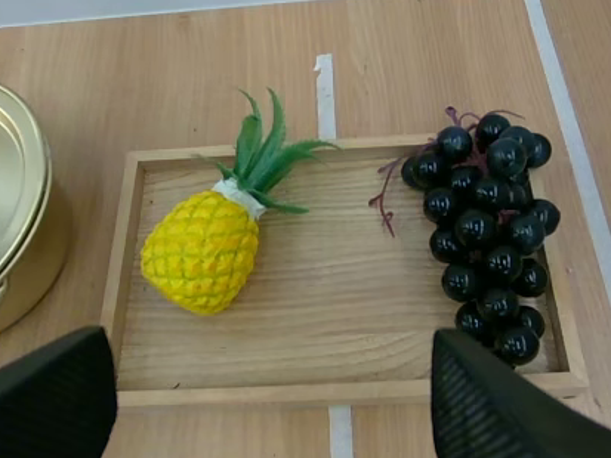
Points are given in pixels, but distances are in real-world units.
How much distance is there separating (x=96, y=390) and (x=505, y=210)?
24.2 centimetres

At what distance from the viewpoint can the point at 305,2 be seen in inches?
17.71

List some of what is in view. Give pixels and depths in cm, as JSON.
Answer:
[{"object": "pineapple", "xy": [203, 253], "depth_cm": 29.7}, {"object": "tray", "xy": [348, 347], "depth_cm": 32.4}]

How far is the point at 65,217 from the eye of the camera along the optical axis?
1.236 feet

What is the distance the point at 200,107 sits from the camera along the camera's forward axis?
1.373 feet

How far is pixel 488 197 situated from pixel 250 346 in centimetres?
15.6

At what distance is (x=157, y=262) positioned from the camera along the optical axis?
0.30 metres

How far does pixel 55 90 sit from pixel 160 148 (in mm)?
107

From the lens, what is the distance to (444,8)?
1.412ft

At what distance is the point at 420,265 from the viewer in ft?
1.11

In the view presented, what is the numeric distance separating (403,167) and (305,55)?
13.5cm

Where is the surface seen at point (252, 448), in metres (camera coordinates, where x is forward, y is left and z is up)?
(0.318, 0.028, -0.118)

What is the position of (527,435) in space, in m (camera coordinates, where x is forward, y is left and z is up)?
(0.072, -0.028, -0.026)

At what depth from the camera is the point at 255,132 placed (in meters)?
0.32

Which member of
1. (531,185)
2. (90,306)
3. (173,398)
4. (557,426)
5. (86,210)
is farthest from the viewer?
(86,210)

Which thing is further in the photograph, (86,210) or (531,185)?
(86,210)

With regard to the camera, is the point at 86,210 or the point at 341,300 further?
the point at 86,210

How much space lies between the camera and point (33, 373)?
0.300 feet
